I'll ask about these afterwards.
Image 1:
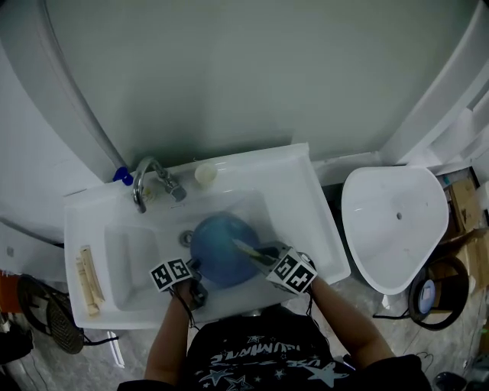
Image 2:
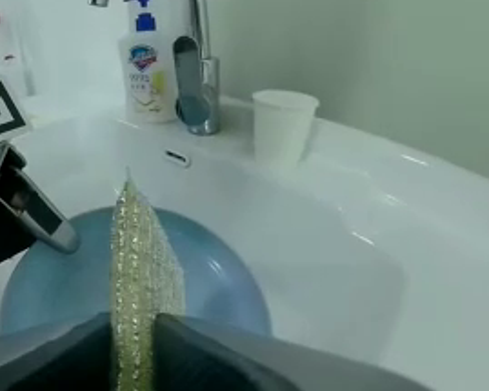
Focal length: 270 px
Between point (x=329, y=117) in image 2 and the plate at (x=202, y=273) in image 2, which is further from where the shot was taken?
point (x=329, y=117) in image 2
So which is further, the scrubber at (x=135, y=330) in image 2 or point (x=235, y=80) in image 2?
point (x=235, y=80) in image 2
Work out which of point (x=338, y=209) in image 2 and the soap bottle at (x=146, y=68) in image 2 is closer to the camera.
point (x=338, y=209) in image 2
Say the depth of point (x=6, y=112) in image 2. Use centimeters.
16.1cm
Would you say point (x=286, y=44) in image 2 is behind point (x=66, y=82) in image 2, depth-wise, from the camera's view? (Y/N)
N
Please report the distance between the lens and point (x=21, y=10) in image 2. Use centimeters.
81.2cm
